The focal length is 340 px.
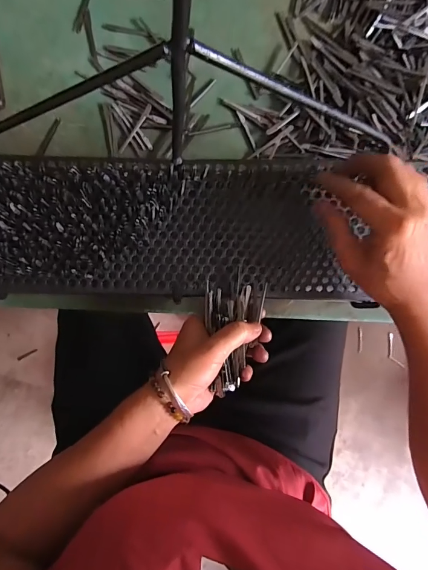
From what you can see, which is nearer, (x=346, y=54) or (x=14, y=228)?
(x=14, y=228)

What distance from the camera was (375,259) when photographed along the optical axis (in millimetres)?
299

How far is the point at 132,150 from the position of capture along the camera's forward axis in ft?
1.42

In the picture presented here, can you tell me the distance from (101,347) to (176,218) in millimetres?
245

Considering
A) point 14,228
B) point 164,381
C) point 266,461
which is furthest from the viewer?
point 266,461

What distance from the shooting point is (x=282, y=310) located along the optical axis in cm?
44.1

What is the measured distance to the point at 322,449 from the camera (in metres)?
0.48

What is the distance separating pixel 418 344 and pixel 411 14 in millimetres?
397

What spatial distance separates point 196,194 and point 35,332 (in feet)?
2.77

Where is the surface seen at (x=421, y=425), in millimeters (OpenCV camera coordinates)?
(192, 135, 337)

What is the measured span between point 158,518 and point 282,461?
19.5 centimetres

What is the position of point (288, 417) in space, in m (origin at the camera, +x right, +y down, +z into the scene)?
(0.098, 0.183, 0.467)

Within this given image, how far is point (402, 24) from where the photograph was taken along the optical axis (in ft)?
1.49

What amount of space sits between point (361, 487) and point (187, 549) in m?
1.08

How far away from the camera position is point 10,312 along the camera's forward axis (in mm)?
957

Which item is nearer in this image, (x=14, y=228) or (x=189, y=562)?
(x=189, y=562)

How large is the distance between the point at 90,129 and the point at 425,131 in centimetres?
40.1

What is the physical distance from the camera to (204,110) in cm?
44.7

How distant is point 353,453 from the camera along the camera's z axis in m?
1.07

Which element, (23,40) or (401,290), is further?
(23,40)

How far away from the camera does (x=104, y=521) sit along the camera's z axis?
0.25 meters

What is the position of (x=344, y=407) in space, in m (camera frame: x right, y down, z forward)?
(0.398, 0.389, 1.091)

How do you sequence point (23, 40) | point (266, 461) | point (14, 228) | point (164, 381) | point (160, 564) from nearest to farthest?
point (160, 564), point (164, 381), point (14, 228), point (266, 461), point (23, 40)
